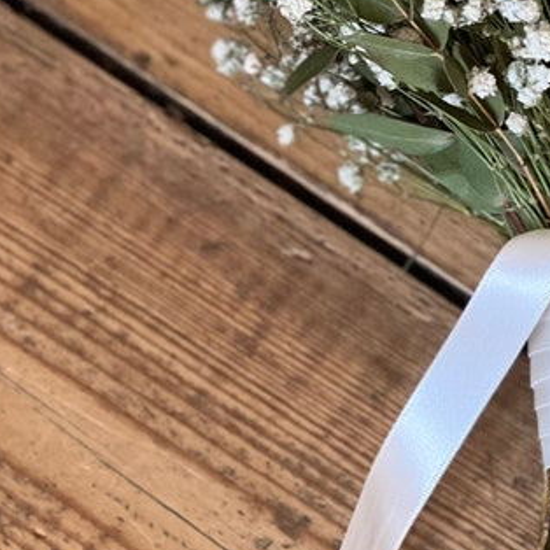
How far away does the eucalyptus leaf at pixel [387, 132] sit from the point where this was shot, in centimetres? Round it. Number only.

71

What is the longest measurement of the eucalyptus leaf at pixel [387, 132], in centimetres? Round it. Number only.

4

